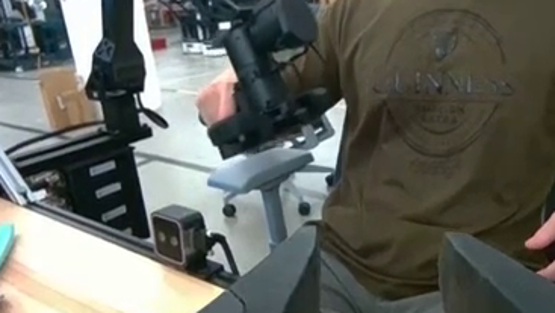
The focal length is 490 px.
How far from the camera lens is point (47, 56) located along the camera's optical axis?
4841mm

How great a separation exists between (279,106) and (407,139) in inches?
8.10

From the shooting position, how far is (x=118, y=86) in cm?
87.8

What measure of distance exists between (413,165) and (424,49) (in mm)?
150

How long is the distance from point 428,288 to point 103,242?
41.2cm

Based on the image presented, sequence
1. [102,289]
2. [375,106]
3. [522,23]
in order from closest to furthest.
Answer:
[102,289]
[522,23]
[375,106]

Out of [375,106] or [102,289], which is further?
[375,106]

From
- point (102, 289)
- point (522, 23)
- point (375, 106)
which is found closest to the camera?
point (102, 289)

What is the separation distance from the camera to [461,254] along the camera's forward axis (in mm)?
87

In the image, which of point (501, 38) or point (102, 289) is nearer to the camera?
point (102, 289)

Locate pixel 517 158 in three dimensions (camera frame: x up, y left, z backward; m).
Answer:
(-0.002, -0.298, -0.575)

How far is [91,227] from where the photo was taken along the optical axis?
1.920ft

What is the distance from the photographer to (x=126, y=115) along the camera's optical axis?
910mm

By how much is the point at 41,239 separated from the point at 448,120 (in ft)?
1.616

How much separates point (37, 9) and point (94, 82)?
4.420 m

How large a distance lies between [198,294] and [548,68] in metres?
0.463

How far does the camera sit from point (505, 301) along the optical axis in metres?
0.069

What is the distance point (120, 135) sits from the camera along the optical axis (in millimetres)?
898

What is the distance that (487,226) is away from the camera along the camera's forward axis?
0.597 m

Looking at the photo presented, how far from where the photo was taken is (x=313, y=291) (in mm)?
89

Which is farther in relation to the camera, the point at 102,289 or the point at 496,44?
the point at 496,44

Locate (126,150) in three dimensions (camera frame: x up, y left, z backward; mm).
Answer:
(10, 263, -901)

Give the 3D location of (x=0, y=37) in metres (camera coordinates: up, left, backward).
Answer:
(1.099, 2.523, -4.826)
